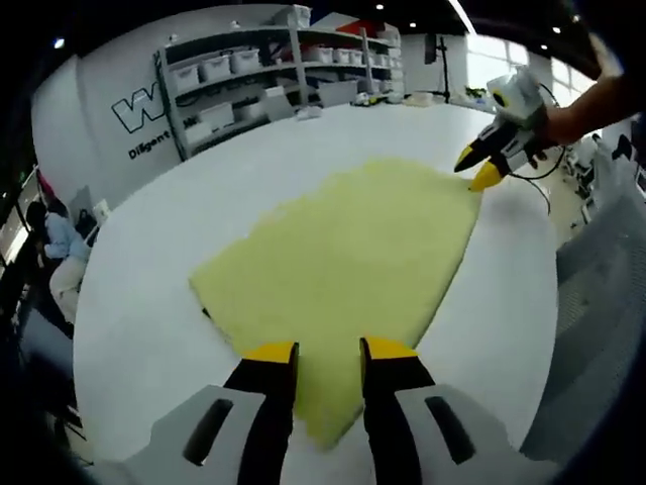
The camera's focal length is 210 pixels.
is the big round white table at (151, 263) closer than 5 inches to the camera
No.
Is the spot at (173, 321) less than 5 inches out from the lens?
No.
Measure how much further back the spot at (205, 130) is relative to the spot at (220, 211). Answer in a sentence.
The spot at (205, 130) sits 50.1 inches further back.
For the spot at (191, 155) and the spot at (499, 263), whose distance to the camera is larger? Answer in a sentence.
The spot at (191, 155) is further away.
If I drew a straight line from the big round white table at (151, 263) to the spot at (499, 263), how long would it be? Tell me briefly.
Roughly 18.1 inches.
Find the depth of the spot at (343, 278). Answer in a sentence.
The camera is 7.4 inches from the spot at (343, 278).
